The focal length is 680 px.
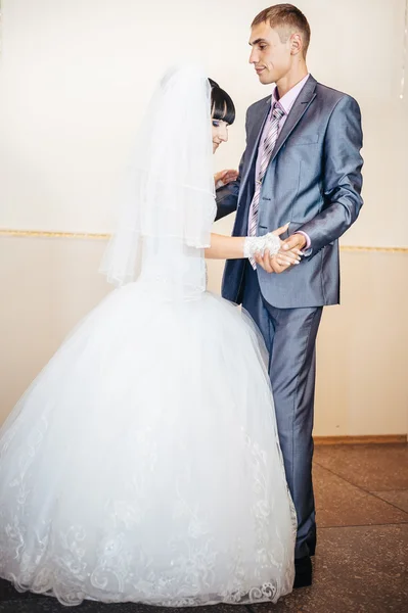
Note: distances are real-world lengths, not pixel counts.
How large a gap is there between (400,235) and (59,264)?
199cm

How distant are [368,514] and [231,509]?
1.21 metres

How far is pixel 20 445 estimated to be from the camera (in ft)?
6.23

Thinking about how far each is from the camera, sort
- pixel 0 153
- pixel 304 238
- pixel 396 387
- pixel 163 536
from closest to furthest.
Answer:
pixel 163 536 < pixel 304 238 < pixel 0 153 < pixel 396 387

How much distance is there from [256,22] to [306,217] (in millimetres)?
705

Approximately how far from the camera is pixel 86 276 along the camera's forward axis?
3.59 meters

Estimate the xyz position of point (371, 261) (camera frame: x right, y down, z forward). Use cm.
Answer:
(98, -27, 398)

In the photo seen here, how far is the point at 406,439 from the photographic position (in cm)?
413

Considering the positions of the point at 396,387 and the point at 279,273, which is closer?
the point at 279,273

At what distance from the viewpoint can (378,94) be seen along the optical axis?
3930mm

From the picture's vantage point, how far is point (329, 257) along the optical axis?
2.22 metres

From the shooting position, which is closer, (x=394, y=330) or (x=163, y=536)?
(x=163, y=536)

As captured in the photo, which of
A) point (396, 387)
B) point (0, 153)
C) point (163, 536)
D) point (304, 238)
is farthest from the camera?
point (396, 387)

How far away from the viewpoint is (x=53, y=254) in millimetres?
3527

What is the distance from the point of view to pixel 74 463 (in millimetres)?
1785

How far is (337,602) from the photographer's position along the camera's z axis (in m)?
1.94

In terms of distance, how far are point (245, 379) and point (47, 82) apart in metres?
2.23

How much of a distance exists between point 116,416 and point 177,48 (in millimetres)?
2437

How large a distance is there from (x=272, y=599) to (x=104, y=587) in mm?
452

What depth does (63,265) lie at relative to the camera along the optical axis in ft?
11.7

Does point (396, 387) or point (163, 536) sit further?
point (396, 387)

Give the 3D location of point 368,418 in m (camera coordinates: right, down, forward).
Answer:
(0.98, 0.67, 4.05)

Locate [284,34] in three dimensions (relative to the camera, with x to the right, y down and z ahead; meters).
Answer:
(0.27, -0.91, 2.26)
